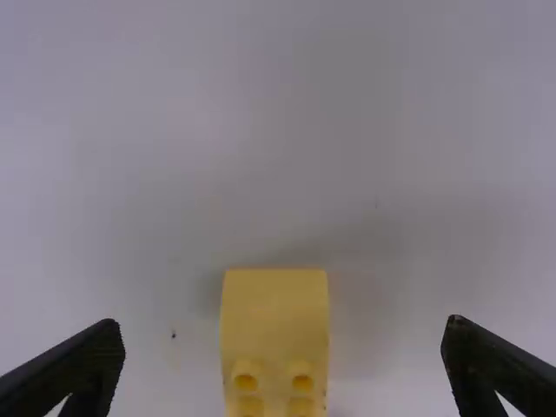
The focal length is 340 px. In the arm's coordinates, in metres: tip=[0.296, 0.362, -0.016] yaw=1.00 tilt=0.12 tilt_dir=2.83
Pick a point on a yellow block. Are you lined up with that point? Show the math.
Yellow block: pixel (274, 317)
Where the gripper would land: (281, 337)
Error right in the image ~ -0.003 m
Error up in the image ~ 0.008 m
Image right, in the arm's axes = (cos(yaw), sin(yaw)) = (cos(1.00), sin(1.00)) = (0.540, 0.841)
Image up, in the arm's axes = (-sin(yaw), cos(yaw)) = (-0.841, 0.540)
Move = error right * image right + error up * image up = -0.003 * (0.540, 0.841) + 0.008 * (-0.841, 0.540) = (-0.008, 0.002) m
Target = tip + move = (0.296, 0.362) + (-0.008, 0.002) = (0.288, 0.364) m
Distance to move = sqrt((-0.008)**2 + 0.002**2) = 0.008 m
Lined up (within 0.02 m)? 0.008 < 0.02, so yes
